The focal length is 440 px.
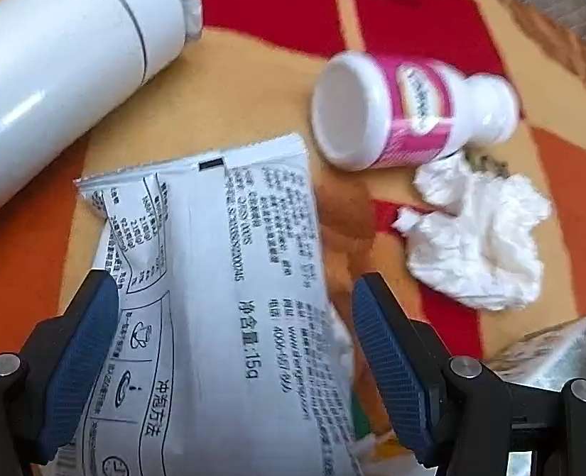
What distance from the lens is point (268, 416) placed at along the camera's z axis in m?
0.10

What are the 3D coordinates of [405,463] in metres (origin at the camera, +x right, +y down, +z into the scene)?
(0.034, 0.066, 0.112)

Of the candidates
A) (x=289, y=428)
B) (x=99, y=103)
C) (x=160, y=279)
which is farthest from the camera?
(x=99, y=103)

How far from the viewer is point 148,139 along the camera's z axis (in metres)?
0.17

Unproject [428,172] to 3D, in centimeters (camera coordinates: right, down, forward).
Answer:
(6.3, -2.8, 19.3)

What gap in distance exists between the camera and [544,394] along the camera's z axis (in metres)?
0.08

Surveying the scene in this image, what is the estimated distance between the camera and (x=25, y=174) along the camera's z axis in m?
0.12

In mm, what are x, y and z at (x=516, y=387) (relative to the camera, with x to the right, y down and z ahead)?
(47, 33, 80)

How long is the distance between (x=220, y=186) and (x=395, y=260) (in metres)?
0.09

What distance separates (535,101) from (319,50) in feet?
0.58

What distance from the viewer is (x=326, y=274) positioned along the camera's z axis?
176 millimetres

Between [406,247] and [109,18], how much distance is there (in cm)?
15.3

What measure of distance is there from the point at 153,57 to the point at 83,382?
4.76 inches

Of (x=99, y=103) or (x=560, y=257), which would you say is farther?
(x=560, y=257)

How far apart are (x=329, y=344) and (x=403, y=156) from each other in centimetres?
9.1

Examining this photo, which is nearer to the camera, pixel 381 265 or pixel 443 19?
pixel 381 265

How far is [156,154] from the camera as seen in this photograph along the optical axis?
170 mm

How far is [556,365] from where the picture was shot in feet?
0.44

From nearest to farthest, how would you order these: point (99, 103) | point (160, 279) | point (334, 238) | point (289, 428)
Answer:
point (289, 428), point (160, 279), point (99, 103), point (334, 238)

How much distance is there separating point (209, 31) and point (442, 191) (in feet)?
0.46

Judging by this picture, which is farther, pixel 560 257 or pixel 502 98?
pixel 560 257

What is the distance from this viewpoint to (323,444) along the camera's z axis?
9.6 centimetres

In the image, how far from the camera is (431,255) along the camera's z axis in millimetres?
176
